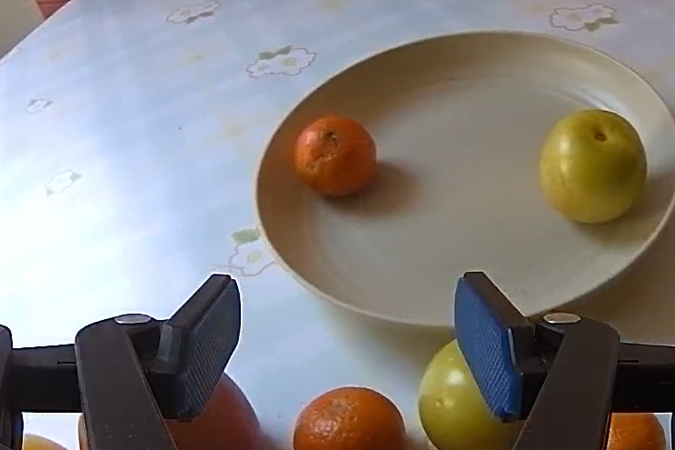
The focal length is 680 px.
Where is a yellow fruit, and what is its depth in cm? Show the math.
Location: (591, 159)
Opposite edges: (592, 109), (592, 223)
Size in pixels = 223 - 109 = 114 px
Real size ≈ 4.7 cm
Depth = focal length × real size / size in pixels = 680 × 4.7 / 114 = 28.0 cm
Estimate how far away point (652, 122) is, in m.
0.29
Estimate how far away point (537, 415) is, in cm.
7.1
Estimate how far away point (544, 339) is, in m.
0.10
